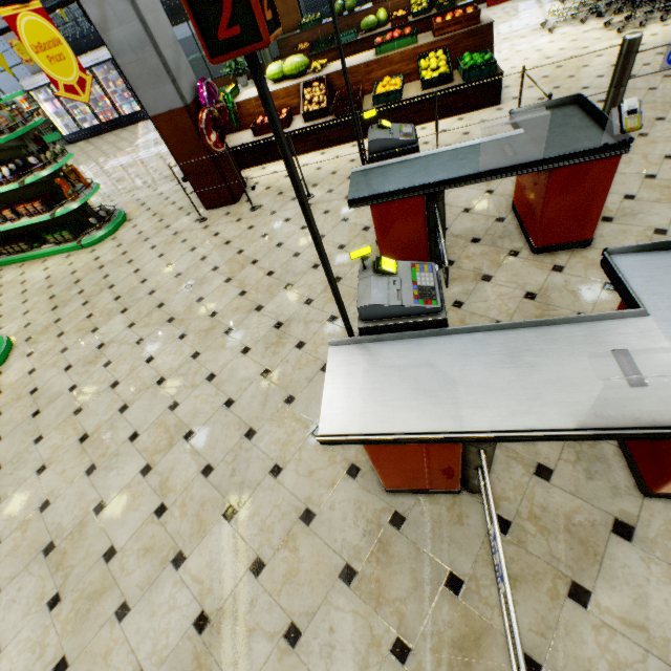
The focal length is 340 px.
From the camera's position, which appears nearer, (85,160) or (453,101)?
(453,101)

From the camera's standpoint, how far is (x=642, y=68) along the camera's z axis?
5242mm

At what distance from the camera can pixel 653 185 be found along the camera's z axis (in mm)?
3547

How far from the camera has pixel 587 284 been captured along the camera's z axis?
297 cm

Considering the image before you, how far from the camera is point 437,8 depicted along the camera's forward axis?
957 cm

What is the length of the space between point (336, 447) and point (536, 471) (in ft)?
4.51

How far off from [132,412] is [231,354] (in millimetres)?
1138

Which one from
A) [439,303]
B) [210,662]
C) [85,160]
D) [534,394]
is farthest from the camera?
[85,160]

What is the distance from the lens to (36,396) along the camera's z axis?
403 centimetres

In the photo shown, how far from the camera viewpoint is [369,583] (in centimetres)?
203

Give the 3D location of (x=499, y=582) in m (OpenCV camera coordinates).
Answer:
(0.73, 1.09, 1.49)

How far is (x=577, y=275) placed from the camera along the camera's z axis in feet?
10.1

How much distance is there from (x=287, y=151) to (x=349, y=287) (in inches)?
102

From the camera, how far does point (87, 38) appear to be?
40.3 ft

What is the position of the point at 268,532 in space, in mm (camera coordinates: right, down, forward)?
(-470, 1387, 2367)

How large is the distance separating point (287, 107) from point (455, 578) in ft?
26.1

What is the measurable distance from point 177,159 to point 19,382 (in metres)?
3.97

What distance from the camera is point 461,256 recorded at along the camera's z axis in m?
3.63

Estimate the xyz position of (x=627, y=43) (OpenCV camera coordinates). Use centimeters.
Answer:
(320, -320, 368)

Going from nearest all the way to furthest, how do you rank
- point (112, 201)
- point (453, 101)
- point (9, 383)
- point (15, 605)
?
point (15, 605)
point (9, 383)
point (453, 101)
point (112, 201)

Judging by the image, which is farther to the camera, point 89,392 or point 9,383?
point 9,383

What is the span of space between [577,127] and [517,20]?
352 inches

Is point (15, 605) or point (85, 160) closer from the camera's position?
point (15, 605)
